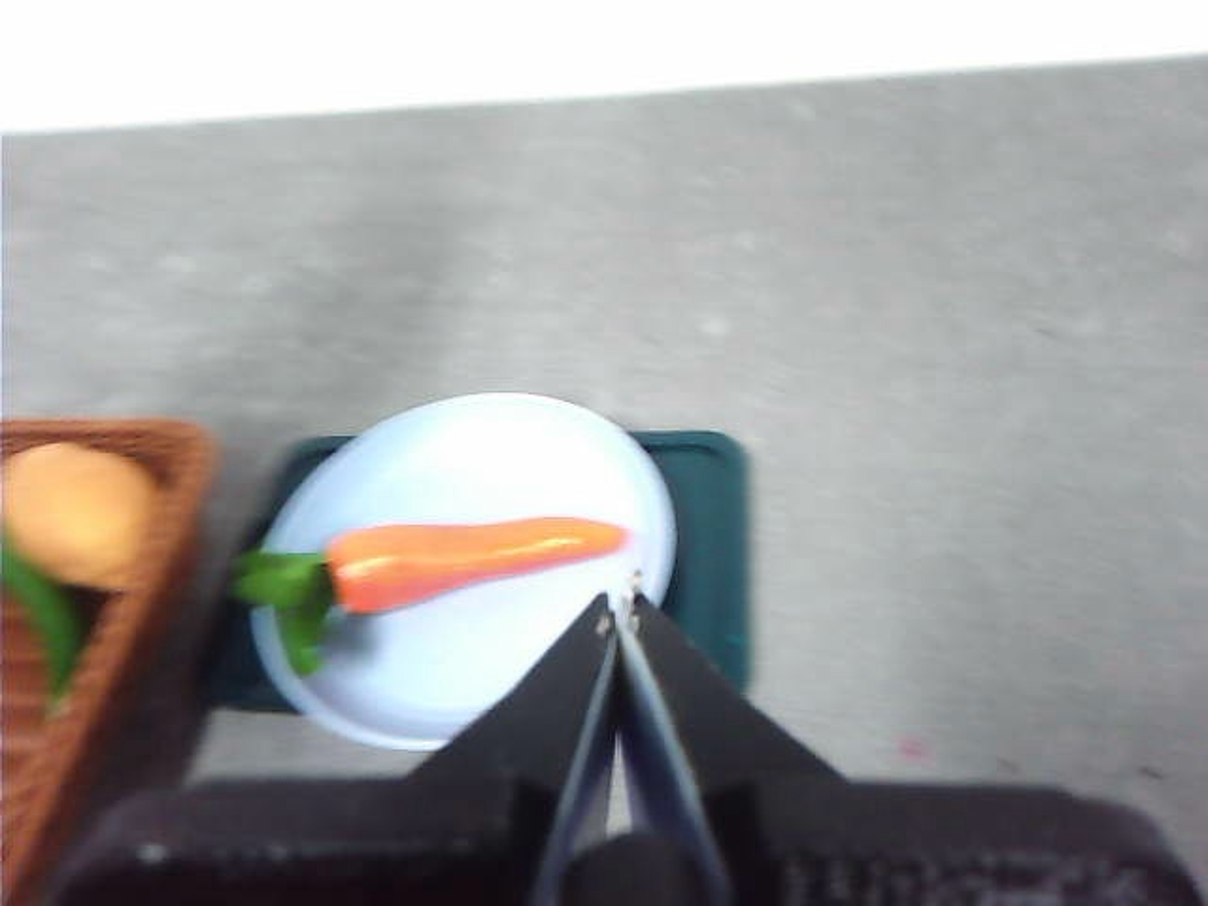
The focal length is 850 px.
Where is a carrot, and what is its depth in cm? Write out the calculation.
Position in the image: (384, 567)
Opposite edges: (332, 578), (606, 523)
Apparent span = sqrt((606 - 332)**2 + (578 - 523)**2) = 279 px
Actual span ~ 12.7 cm
Depth = focal length * actual span / apparent span = 850 * 12.7 / 279 = 38.7 cm
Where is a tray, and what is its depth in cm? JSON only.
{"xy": [703, 463], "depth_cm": 44.4}
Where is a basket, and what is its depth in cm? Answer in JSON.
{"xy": [51, 750], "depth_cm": 32.8}
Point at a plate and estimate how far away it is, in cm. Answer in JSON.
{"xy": [408, 674], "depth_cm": 38.6}
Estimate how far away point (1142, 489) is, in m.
0.406
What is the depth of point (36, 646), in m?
0.421
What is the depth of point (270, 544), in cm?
41.0
